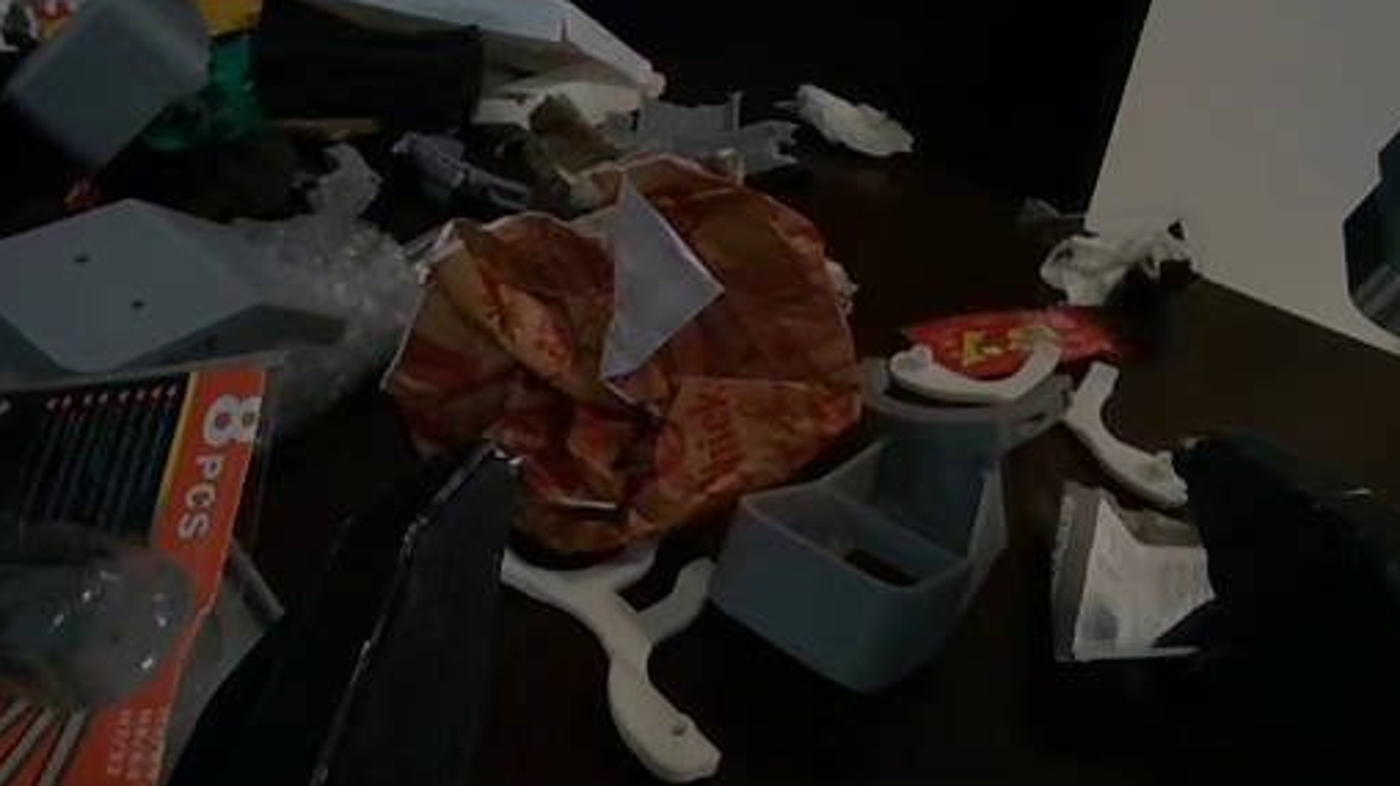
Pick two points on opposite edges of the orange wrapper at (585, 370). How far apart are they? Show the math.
Physical size: about 12.7 cm
Endpoints: (411, 424), (835, 293)
Size in the image = sqrt((835 - 411)^2 + (424 - 293)^2) = 444 px
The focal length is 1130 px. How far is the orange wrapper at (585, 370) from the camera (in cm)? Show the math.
Distance = focal length * physical size / size in the image = 1130 * 12.7 / 444 = 32.3 cm
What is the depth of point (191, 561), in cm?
21.8
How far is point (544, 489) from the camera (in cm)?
30.5
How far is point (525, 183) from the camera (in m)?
0.501
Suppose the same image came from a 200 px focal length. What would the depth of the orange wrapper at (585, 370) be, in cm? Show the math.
Distance = focal length * physical size / size in the image = 200 * 12.7 / 444 = 5.7 cm
